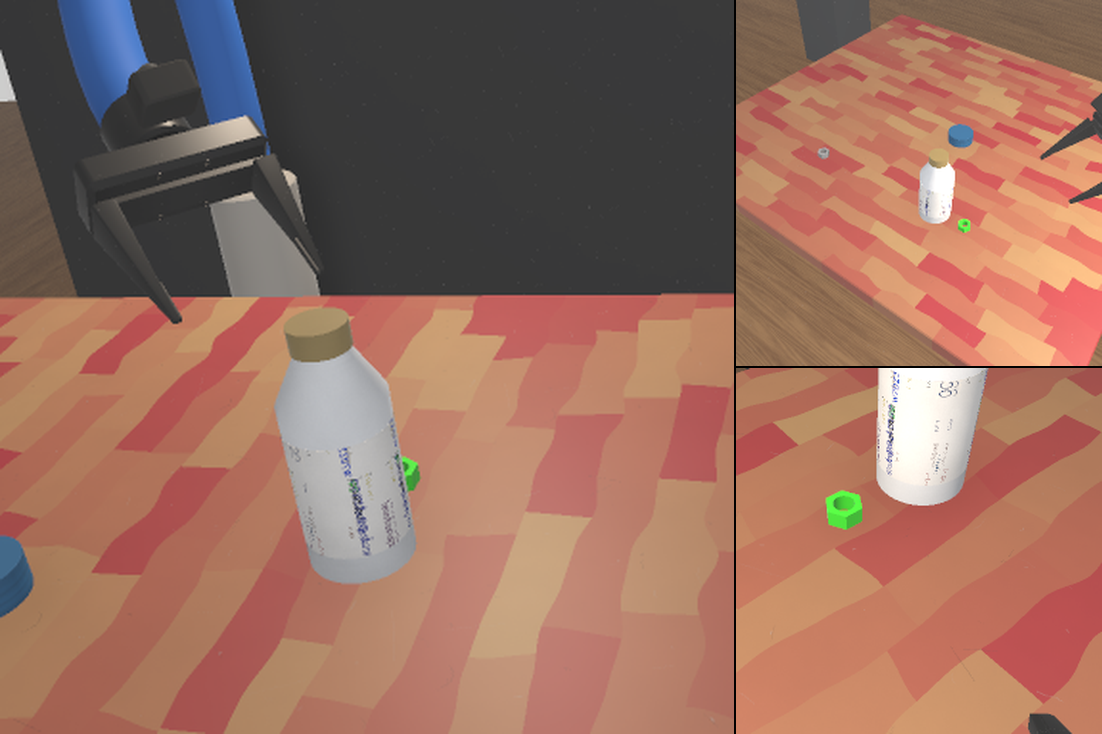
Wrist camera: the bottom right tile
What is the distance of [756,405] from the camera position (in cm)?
33.2

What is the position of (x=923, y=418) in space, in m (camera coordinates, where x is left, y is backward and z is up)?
(-0.002, -0.231, 0.065)

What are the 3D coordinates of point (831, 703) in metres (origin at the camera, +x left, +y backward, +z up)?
(0.037, -0.187, -0.064)

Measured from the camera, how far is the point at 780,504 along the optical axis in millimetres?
264

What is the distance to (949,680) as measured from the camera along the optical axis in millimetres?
200

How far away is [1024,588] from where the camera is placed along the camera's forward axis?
23.9 cm

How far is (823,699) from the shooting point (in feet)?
0.617

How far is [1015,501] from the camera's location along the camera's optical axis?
28.3 cm

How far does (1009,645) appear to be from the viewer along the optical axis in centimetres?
21.5

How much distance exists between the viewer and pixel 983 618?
0.224 metres

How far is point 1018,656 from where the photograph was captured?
0.212 metres
